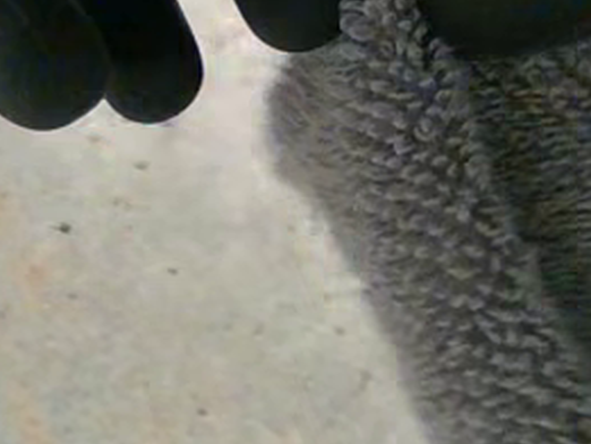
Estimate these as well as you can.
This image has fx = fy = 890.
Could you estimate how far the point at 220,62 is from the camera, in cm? Roughly 64.0 centimeters.
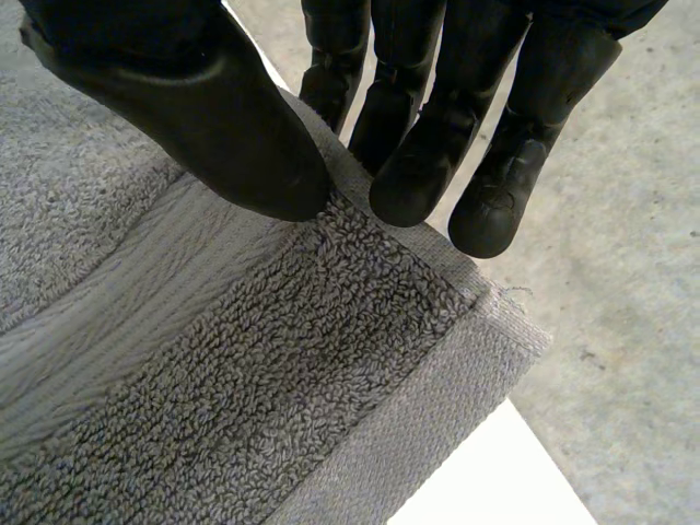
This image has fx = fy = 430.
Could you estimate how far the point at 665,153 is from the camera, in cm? Roughly 44.0 centimeters.
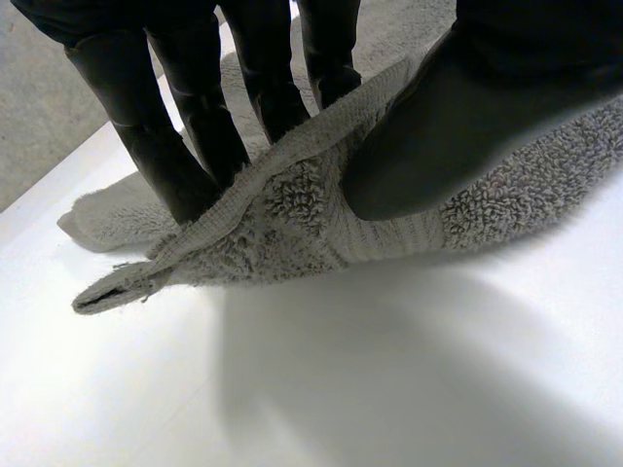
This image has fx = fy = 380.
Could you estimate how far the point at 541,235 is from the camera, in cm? Roughly 14.8 centimeters.
